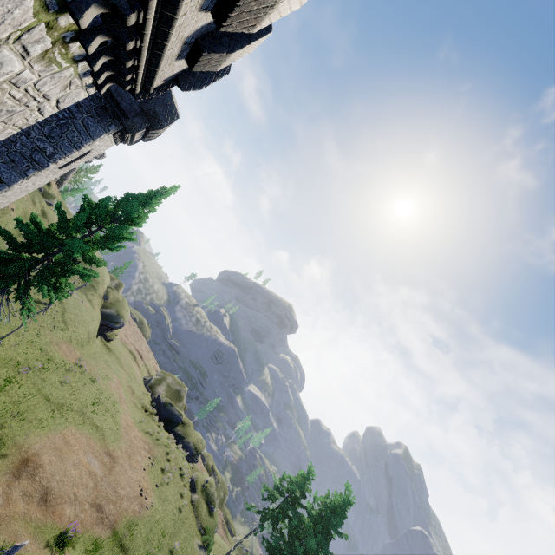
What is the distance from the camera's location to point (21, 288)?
14422 mm

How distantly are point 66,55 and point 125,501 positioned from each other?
89.8ft

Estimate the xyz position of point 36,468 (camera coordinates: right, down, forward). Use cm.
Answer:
(-1348, 1071, 1555)

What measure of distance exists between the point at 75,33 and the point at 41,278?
44.9 ft

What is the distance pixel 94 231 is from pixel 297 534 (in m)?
29.8

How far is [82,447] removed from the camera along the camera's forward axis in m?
20.8

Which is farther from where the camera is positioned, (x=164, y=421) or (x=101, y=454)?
(x=164, y=421)

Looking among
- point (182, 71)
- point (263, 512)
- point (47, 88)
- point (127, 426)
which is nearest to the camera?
point (47, 88)

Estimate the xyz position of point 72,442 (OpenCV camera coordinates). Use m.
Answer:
(-14.83, 11.94, 20.06)

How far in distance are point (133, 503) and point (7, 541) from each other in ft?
36.1

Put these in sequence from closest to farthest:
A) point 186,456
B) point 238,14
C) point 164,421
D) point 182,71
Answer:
point 238,14 < point 182,71 < point 186,456 < point 164,421

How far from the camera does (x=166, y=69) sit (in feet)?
22.6

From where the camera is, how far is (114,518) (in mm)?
19109

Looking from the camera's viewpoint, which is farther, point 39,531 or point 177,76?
point 39,531

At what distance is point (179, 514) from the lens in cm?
2541

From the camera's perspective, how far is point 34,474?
50.0 ft

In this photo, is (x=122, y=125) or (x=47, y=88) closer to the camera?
(x=47, y=88)

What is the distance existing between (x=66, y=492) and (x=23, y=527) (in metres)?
3.24

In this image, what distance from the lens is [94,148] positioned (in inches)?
737

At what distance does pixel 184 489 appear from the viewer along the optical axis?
1112 inches

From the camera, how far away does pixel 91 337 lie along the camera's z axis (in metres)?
36.4

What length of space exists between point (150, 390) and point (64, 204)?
4672 cm

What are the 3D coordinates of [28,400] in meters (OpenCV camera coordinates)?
(-16.85, 8.29, 18.75)
